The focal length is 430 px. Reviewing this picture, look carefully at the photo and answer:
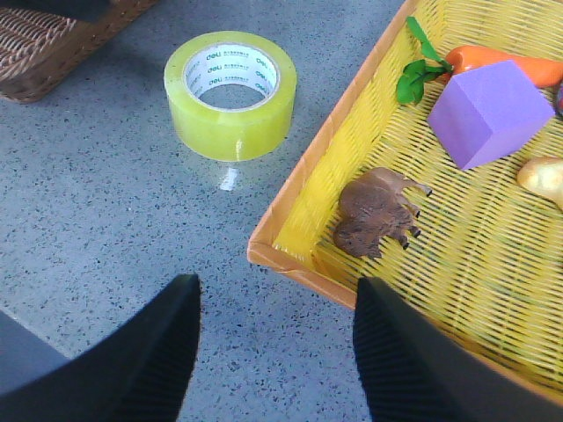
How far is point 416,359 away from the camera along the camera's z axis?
2.99 inches

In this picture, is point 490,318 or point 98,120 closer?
point 490,318

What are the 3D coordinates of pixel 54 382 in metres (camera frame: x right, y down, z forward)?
(-0.034, 0.027, 0.065)

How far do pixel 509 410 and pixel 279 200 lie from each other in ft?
0.70

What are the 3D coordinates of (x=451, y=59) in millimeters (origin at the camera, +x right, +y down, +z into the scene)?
(160, -131, 404)

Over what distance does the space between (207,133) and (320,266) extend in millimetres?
138

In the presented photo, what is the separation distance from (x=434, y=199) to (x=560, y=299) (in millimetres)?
114

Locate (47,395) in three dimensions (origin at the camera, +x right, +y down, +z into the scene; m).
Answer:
(-0.033, 0.027, 0.062)

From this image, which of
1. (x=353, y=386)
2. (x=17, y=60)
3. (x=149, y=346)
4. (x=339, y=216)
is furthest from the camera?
(x=17, y=60)

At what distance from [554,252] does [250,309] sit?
240mm

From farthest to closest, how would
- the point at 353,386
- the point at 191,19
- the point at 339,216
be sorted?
the point at 191,19 → the point at 339,216 → the point at 353,386

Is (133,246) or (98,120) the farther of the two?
(98,120)

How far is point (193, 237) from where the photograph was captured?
336 mm

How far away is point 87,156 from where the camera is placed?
1.195ft

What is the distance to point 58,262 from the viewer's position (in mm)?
319

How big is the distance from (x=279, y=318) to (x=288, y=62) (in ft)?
0.70

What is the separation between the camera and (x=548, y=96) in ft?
1.41

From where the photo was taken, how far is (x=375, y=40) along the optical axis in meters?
0.46

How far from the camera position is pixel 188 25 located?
453mm

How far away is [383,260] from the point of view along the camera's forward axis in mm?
322

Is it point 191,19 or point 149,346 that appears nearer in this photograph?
point 149,346

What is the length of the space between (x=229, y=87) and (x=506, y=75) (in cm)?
24.1

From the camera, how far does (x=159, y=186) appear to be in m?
0.35
